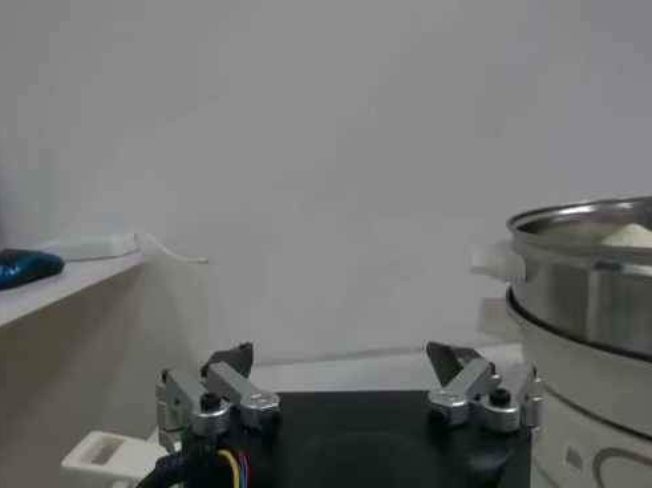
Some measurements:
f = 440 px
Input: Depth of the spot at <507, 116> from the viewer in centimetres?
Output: 61.6 centimetres
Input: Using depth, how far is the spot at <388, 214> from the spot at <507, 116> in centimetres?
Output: 21.5 centimetres
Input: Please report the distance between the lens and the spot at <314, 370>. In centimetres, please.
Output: 65.6 centimetres
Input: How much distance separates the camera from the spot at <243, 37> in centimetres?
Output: 61.7 centimetres
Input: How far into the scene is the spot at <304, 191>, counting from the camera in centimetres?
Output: 64.9 centimetres
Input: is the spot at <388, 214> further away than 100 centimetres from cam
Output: no
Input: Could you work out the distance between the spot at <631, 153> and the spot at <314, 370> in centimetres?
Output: 55.1 centimetres
